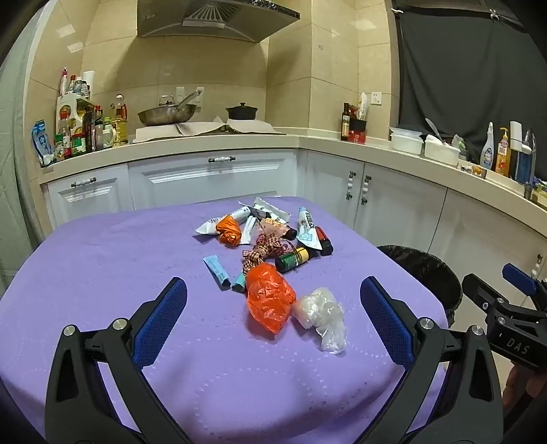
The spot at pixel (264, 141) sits 36.3 inches from the camera.
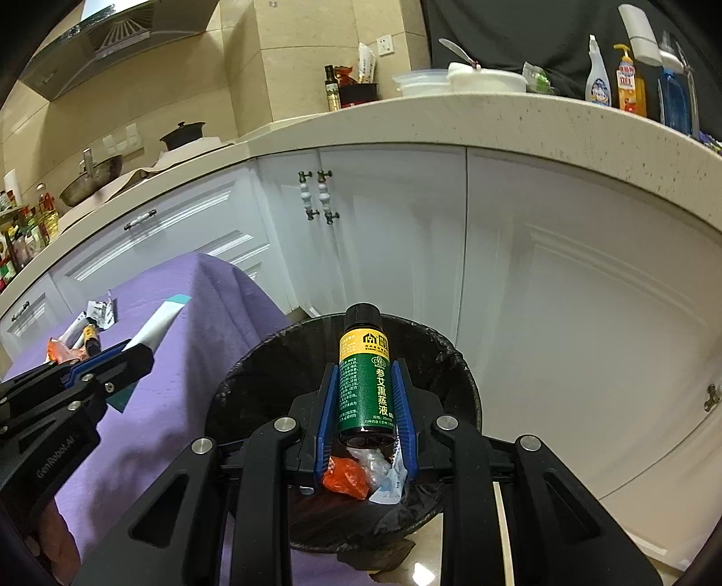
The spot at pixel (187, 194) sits 26.8 inches from the camera.
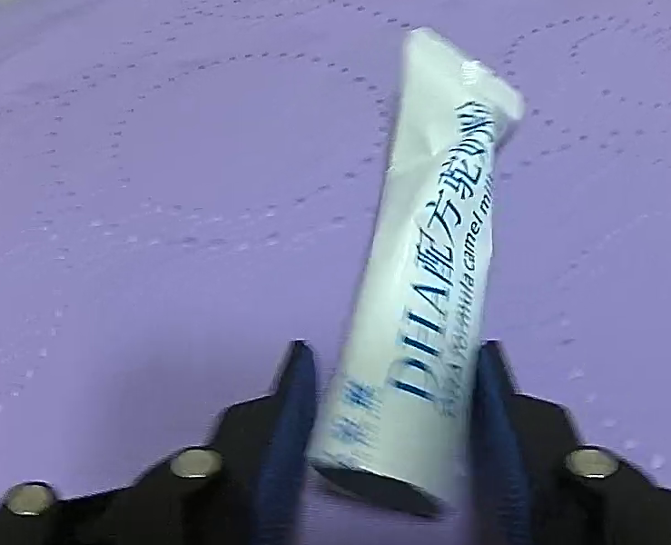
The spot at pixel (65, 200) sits 7.2 inches from the camera.
